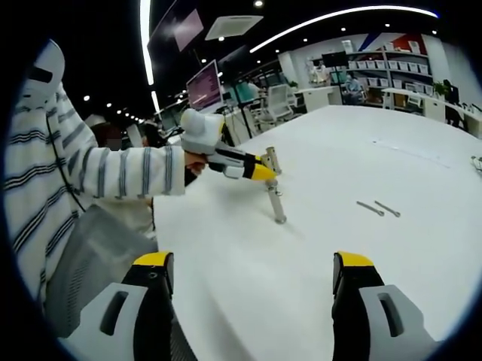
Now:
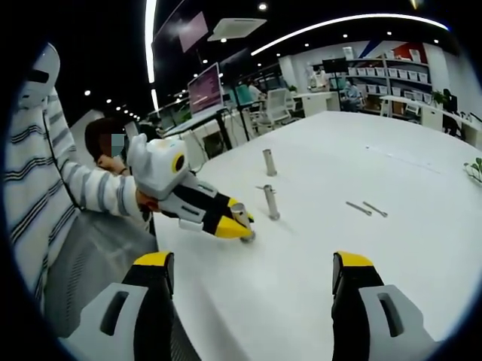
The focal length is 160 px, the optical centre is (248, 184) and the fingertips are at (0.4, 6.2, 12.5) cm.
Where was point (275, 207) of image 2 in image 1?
[281, 210]
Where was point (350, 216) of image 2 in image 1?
[360, 217]
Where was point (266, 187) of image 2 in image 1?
[271, 189]
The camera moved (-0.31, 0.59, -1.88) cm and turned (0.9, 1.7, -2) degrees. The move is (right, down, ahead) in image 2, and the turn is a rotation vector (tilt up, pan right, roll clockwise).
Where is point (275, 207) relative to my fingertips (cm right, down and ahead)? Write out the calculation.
Match in image 1: (281, 210)
Lens distortion: small
Corrected for the turn = (281, 210) rotated by (-0.9, -1.7, 2) degrees = (275, 213)
Disparity in y = 213 - 207 = 6 px, too small to triangulate
Depth by eye: about 25.5 cm
Right of the camera: about 4.4 cm
Down from the camera: about 3.8 cm
From the fingertips = (right, down, depth) - fingertips = (4.4, 3.8, 25.5) - (0.4, 6.2, 12.5) = (4.0, -2.4, 13.0) cm
Is that point where the fingertips would close? no
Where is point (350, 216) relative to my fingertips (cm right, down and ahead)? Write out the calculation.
Match in image 1: (360, 217)
Lens distortion: too large to triangulate
Depth by eye: about 21.6 cm
Right of the camera: about 16.3 cm
Down from the camera: about 5.1 cm
From the fingertips = (right, down, depth) - fingertips = (16.3, 5.1, 21.6) - (0.4, 6.2, 12.5) = (15.9, -1.1, 9.1) cm
Is that point where the fingertips would close? no
